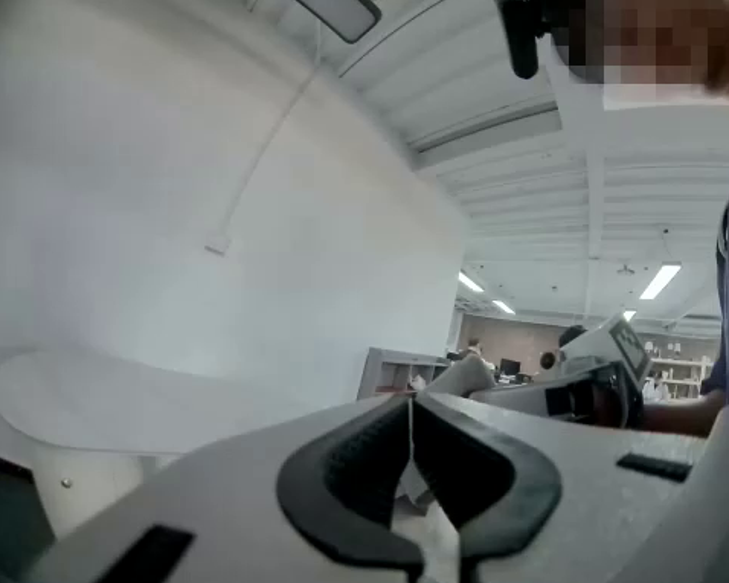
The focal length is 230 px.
1. what is distance of pixel (458,229) to the camera
A: 19.42 metres
B: 4.45 metres
C: 9.30 metres
D: 2.13 metres
D
2. Which is the more distant of pixel (389,327) and pixel (476,293)?
A: pixel (389,327)
B: pixel (476,293)
B
3. Hey, which is nearer the camera, pixel (525,139) or pixel (557,211)?
A: pixel (525,139)
B: pixel (557,211)
A
